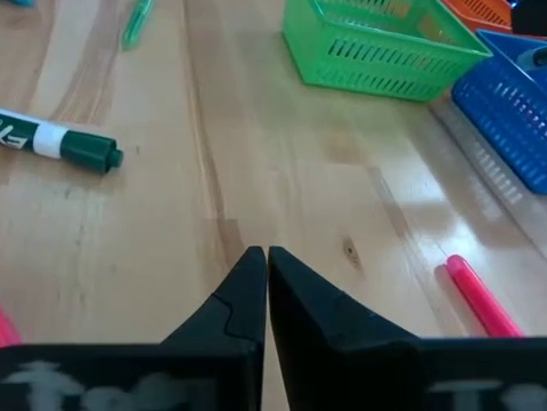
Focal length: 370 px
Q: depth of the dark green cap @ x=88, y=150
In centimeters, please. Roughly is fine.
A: Roughly 18 centimeters from the viewpoint.
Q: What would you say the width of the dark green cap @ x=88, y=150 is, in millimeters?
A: I'd estimate 16 millimeters.
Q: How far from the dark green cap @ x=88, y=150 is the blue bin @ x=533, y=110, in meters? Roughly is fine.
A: Approximately 0.31 meters.
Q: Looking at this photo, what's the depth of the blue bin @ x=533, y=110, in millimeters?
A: Maybe 273 millimeters.
